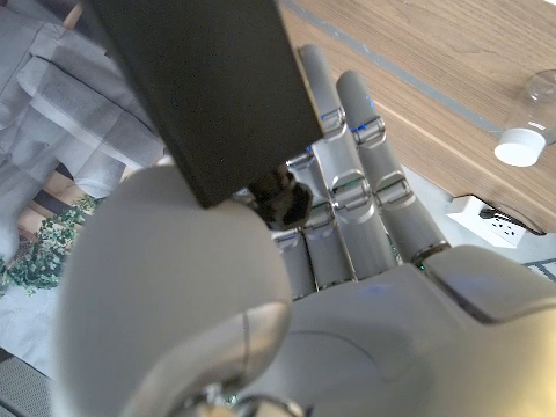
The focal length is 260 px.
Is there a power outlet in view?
Yes, there is a white power outlet on the right.
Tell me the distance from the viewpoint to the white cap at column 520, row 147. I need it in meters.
0.246 meters
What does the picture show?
A grey robotic hand is next to a dark rectangular object, with a wooden surface, a clear bottle, a power outlet and some greenery in the background.
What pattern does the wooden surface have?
Woodgrain
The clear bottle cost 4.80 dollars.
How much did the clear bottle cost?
4.80 dollars
